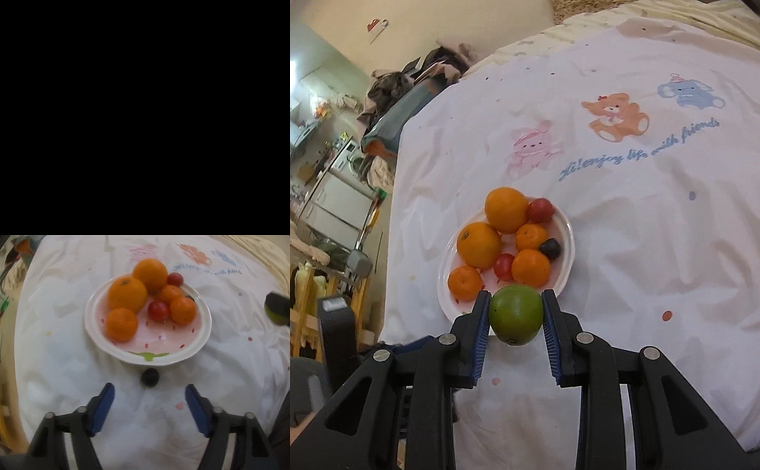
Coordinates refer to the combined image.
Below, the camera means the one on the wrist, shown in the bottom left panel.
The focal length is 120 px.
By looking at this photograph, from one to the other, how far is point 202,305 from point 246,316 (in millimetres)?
131

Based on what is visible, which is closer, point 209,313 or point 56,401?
point 56,401

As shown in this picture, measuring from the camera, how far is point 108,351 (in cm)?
13.6

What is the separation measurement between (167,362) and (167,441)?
9.8cm

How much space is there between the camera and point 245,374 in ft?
0.460

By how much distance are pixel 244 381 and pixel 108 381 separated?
0.197 metres

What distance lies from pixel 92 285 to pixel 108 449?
267mm

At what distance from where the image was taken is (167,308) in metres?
0.169

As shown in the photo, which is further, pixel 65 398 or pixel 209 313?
pixel 209 313

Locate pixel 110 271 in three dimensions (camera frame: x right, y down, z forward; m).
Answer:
(-0.075, -0.176, 0.215)

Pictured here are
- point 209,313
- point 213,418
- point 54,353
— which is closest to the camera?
point 213,418

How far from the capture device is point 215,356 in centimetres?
16.3

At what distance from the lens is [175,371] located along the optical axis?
6.17 inches

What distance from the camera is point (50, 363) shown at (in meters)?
0.136

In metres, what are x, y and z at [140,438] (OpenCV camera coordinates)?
(-0.006, 0.102, 0.120)

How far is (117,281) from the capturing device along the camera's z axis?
15.4 centimetres

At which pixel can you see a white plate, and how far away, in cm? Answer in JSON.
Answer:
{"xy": [196, 348], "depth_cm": 14.6}

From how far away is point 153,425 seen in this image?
0.129 meters
